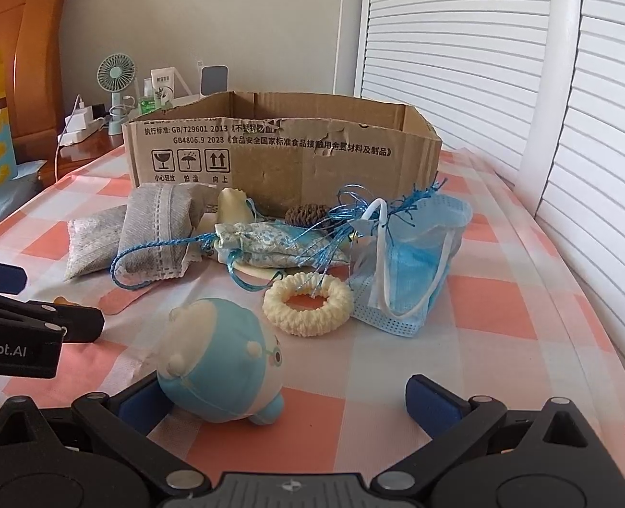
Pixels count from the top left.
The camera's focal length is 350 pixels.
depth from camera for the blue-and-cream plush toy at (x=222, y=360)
10.0 cm.

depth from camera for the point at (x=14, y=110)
62.3 cm.

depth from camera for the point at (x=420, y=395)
11.9 cm.

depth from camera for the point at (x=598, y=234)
30.2 cm.

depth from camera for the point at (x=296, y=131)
24.6 cm.

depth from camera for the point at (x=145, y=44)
82.6 cm.

